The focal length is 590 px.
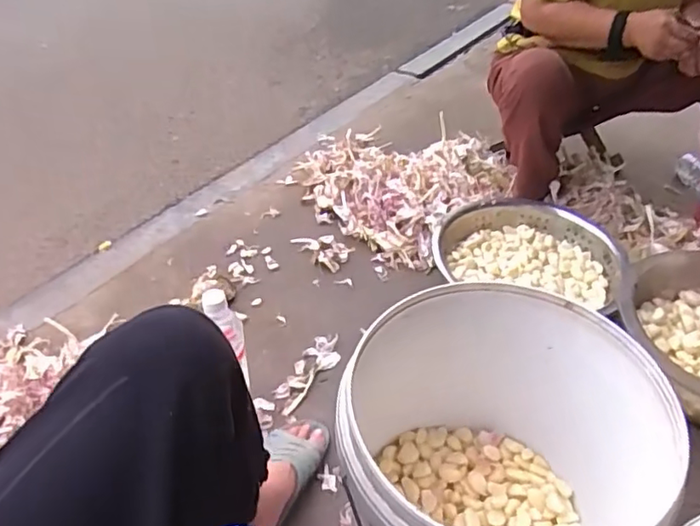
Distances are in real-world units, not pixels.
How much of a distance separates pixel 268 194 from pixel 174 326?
0.955 meters

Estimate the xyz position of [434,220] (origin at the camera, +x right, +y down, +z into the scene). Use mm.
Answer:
(168, -85, 1182)

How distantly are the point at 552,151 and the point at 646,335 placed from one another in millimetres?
411

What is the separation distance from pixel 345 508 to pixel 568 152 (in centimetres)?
103.3

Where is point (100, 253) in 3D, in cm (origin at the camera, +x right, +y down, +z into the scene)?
(-50.8, -1.9, 119.1)

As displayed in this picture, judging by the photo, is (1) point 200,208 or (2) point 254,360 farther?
(1) point 200,208

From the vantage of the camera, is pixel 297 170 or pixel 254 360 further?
pixel 297 170

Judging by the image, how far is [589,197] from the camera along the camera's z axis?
126.2 centimetres

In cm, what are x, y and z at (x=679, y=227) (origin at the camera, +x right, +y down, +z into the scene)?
(64.1, -6.8, 115.5)

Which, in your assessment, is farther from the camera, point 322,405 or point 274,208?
point 274,208

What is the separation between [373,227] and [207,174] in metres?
0.441

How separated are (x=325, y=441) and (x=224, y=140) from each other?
1015 mm

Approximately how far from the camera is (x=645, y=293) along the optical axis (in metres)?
1.103

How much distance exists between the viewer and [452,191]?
124.6 centimetres

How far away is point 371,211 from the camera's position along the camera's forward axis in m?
1.261

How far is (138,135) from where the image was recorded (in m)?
1.695

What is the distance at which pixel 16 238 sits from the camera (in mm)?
1224

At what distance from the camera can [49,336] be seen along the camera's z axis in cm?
100.9

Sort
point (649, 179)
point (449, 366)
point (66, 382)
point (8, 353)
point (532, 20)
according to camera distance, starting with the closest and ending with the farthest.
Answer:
point (66, 382) < point (449, 366) < point (8, 353) < point (532, 20) < point (649, 179)

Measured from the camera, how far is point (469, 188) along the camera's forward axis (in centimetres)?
124.8

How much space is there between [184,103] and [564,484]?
4.403ft

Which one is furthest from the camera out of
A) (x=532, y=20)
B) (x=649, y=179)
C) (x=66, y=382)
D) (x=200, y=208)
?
(x=649, y=179)

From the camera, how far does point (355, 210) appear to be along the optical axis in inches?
50.36
